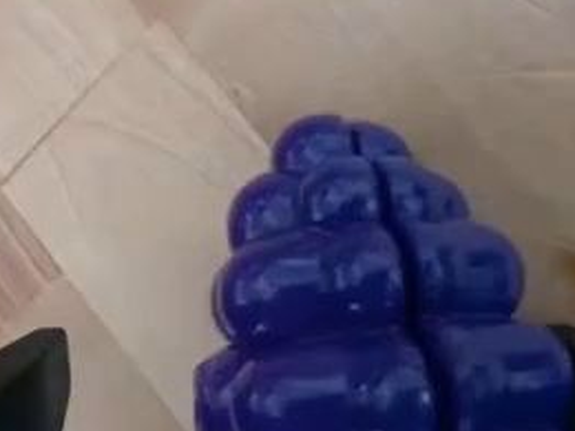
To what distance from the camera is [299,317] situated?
0.087 m

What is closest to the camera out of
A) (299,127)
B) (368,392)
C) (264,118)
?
(368,392)

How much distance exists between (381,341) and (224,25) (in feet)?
0.210

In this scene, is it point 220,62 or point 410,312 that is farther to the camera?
point 220,62

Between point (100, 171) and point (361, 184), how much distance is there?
0.060 meters

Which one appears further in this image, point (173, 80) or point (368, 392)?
point (173, 80)

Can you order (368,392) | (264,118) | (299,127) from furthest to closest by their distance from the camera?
(264,118), (299,127), (368,392)

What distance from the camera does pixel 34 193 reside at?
137 mm

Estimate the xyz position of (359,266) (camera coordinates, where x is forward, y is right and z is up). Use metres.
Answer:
(0.087, 0.008, -0.006)

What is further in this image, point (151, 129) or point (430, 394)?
point (151, 129)

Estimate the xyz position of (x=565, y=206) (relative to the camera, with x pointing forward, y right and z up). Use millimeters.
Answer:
(113, 42, 1)

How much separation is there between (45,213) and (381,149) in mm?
71

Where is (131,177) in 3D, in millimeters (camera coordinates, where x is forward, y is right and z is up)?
(131, -29, 7)

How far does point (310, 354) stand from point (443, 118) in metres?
0.049

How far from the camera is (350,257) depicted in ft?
0.286

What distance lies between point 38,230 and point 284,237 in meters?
0.066

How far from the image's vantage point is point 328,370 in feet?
0.271

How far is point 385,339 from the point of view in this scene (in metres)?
0.086

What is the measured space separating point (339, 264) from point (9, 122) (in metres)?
0.081

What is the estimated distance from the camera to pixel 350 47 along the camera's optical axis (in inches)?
4.63

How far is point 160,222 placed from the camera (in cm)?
13.1

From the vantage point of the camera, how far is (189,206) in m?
0.129

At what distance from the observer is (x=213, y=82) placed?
0.408 ft
